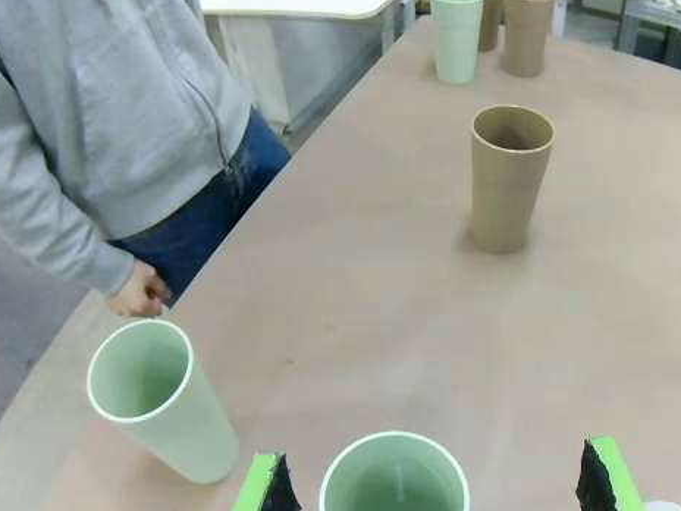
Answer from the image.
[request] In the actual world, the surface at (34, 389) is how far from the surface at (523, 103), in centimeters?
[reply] 177.0 centimetres.
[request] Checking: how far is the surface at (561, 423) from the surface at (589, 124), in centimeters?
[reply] 53.0 centimetres.
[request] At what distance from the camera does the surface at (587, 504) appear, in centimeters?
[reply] 11.1 centimetres.
